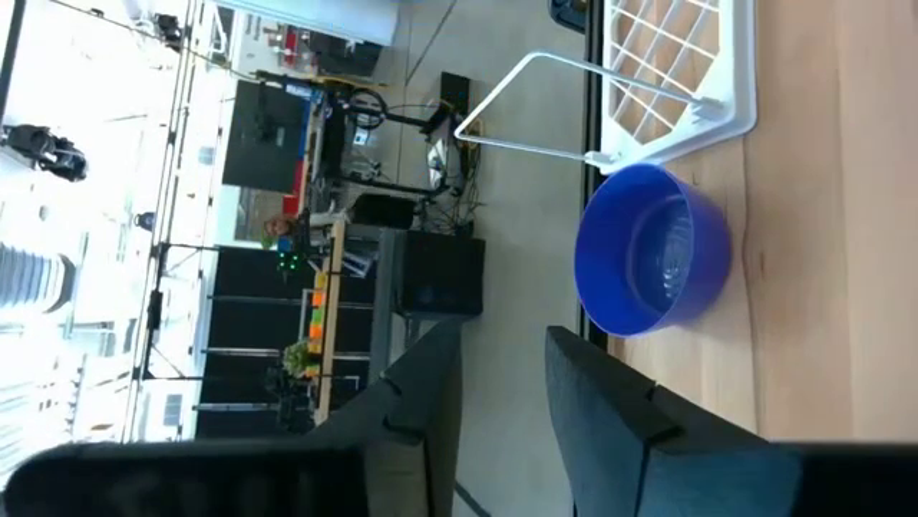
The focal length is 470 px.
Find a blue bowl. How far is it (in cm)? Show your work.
Location: (651, 257)
Edge pixels: (630, 167), (669, 325)
Span in the image = √((669 - 630)² + (325 - 167)²) = 163 px
Actual span ≈ 11.3 cm
Distance from the camera = focal length · actual span / span in the image = 470 · 11.3 / 163 = 32.6 cm
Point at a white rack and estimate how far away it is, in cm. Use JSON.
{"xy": [677, 69], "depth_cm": 33.6}
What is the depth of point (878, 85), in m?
0.225
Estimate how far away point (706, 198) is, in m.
0.296
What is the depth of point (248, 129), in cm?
281.2
